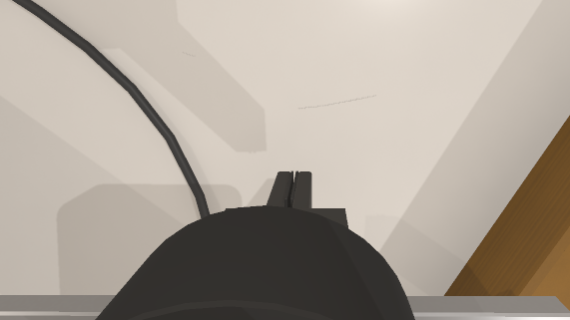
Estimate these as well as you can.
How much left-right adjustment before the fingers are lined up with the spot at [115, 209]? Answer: left: 8.8 cm
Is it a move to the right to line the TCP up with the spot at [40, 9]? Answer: no
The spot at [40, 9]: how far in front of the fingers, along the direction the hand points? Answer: 1.4 cm
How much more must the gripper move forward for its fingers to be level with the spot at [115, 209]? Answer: 1.7 cm
